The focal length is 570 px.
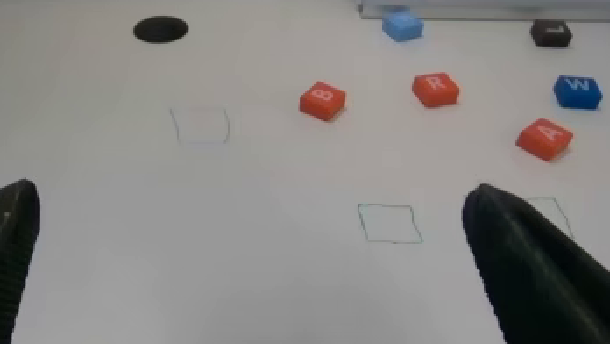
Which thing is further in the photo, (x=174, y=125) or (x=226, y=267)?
(x=174, y=125)

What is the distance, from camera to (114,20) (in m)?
0.61

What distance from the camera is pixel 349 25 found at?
64.0cm

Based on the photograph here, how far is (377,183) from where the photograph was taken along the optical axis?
0.46 meters

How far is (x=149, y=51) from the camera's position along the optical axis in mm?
570

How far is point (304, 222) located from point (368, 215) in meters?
0.05

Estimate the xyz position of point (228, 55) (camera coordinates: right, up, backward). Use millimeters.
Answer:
(-78, 117, -576)

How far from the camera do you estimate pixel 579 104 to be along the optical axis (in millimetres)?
555

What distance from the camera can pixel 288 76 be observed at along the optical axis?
55.7 cm

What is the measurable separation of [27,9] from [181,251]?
15.82 inches

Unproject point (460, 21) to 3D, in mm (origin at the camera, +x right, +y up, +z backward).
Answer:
(162, 160, -664)

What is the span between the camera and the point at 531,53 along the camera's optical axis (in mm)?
624

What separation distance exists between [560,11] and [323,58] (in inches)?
10.90

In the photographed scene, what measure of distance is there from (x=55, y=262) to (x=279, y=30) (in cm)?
36.1

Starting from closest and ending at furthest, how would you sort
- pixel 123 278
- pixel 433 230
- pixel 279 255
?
pixel 123 278 → pixel 279 255 → pixel 433 230

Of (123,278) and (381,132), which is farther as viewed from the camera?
(381,132)

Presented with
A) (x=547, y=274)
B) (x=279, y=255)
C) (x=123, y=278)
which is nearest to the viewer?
(x=547, y=274)

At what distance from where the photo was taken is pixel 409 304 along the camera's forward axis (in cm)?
37.3

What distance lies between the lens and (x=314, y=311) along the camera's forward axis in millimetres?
360

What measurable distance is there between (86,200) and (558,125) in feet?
1.26

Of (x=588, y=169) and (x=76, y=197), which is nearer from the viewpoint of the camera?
(x=76, y=197)

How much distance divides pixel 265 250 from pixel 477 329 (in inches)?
5.59

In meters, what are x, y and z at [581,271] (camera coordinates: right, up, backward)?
(0.046, -0.017, -0.104)
